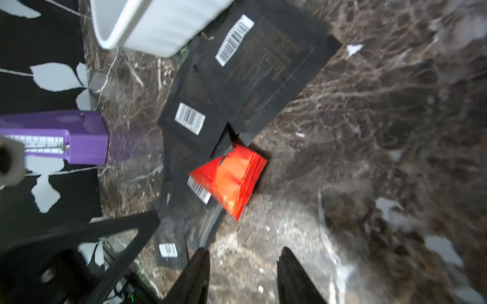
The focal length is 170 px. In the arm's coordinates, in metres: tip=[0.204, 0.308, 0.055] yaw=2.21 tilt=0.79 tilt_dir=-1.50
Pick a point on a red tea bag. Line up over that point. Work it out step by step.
Red tea bag: at (229, 175)
Going straight down, the gripper lands at: (279, 225)
Error right in the image: about -0.038 m
Error up in the image: about 0.032 m
Image right, in the arm's axes = (cos(yaw), sin(yaw)) = (cos(2.21), sin(2.21)) = (-0.597, 0.803)
Image up, in the arm's axes = (-sin(yaw), cos(yaw)) = (-0.803, -0.597)
Move = error right * image right + error up * image up = -0.038 * (-0.597, 0.803) + 0.032 * (-0.803, -0.597) = (-0.003, -0.050) m
Goal = tip + move = (0.204, 0.308) + (-0.003, -0.050) = (0.201, 0.258) m
Distance to move = sqrt((-0.003)^2 + (-0.050)^2) = 0.050 m
Lined up before moving (within 0.02 m)? 0.050 >= 0.02, so no
